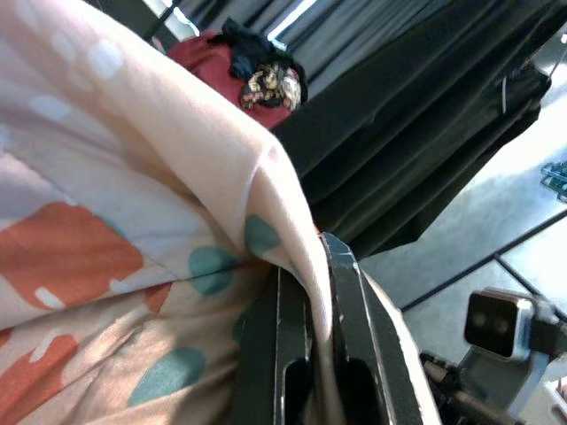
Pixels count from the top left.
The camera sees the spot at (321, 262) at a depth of 0.076 m.
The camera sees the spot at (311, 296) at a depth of 0.074 m.
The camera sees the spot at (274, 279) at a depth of 0.080 m.
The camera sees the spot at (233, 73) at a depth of 1.050 m.
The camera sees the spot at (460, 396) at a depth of 0.212 m.
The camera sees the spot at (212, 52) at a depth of 1.056 m.
